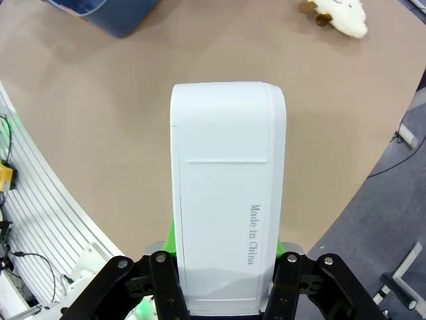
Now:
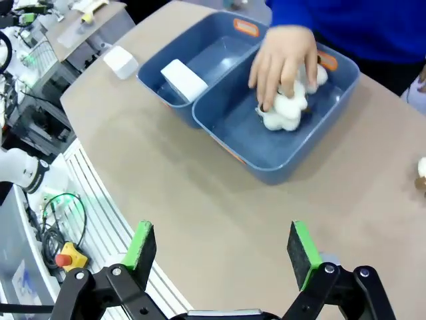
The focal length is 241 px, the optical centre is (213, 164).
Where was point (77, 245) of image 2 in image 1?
[6, 160]
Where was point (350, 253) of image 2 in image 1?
hidden
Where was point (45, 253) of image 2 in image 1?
out of view
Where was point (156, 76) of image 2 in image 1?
out of view
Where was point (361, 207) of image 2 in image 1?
[223, 40]
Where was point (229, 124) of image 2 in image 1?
out of view
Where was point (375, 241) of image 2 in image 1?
[245, 77]
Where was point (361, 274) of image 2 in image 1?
on the gripper
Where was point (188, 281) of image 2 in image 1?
[56, 153]
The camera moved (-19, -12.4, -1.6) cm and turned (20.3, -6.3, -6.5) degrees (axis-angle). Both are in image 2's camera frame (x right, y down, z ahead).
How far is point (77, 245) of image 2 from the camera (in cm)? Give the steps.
In image 1: (6, 160)
Lens distortion: too large to triangulate
Depth ≈ 64.7 cm
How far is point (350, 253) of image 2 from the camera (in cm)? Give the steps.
In image 1: hidden, so can't triangulate
Depth ≈ 33.3 cm
